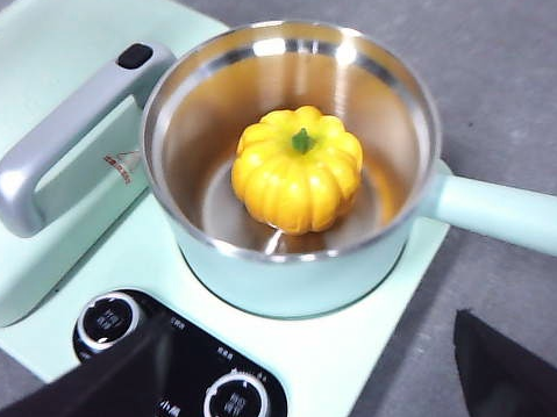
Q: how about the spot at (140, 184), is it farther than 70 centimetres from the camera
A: no
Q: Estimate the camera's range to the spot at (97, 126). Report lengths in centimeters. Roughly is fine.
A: 33 centimetres, roughly.
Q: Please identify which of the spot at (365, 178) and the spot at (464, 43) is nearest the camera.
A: The spot at (365, 178) is nearer the lens.
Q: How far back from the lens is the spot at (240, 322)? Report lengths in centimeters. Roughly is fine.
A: That's 31 centimetres.
